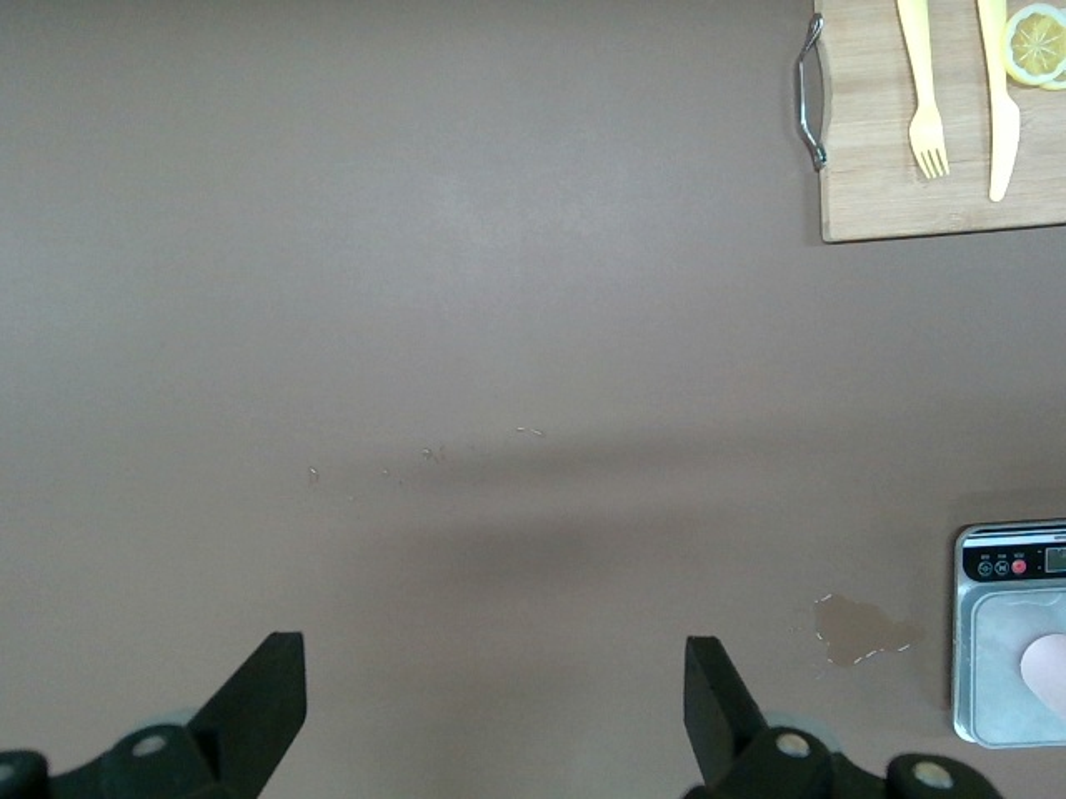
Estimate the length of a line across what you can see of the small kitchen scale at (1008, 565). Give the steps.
True span ≈ 19.7 cm
Edges: (1009, 525), (1009, 746)
Apparent span = 746 − 525 = 221 px
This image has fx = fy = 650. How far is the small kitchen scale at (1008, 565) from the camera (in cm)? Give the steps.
Distance = focal length × true span / apparent span = 650 × 19.7 / 221 = 57.9 cm
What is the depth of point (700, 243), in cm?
54.2
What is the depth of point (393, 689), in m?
0.602
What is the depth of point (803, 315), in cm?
55.0
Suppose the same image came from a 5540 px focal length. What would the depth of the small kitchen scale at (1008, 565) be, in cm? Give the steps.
Distance = focal length × true span / apparent span = 5540 × 19.7 / 221 = 493.8 cm
